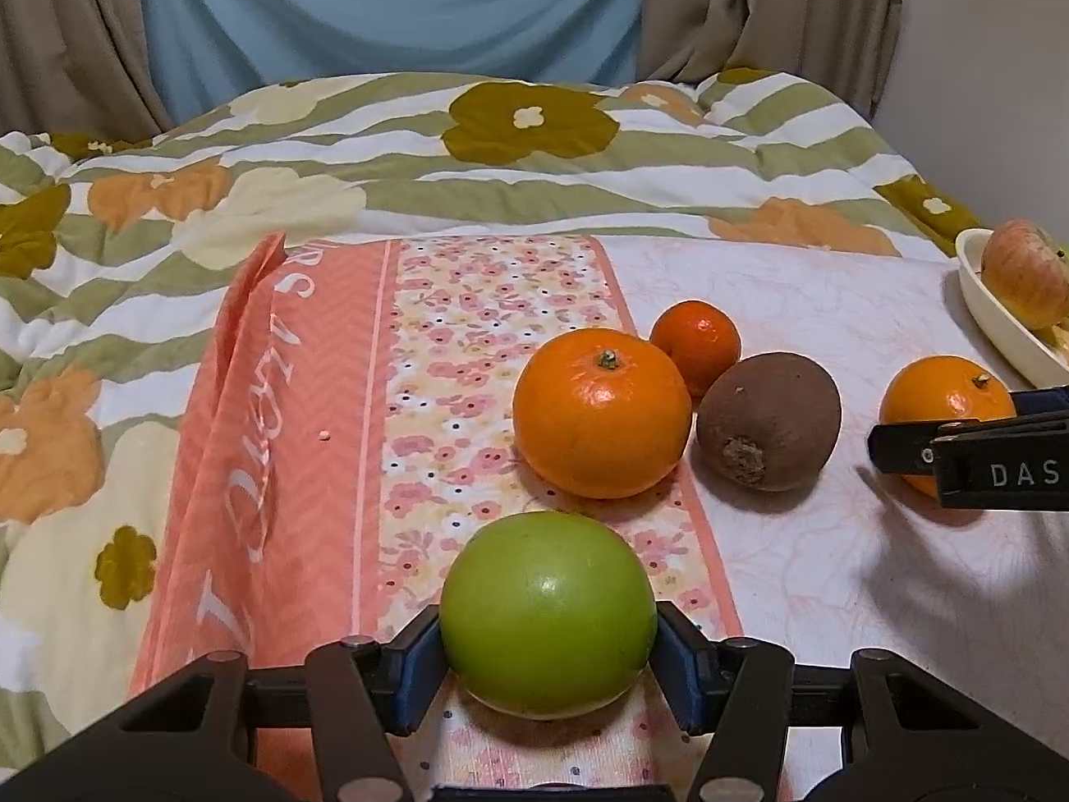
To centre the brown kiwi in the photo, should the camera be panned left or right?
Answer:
Right.
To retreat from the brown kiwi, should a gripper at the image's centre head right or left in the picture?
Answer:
Left.
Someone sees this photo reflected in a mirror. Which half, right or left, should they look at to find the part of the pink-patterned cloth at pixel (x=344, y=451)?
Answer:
Right.
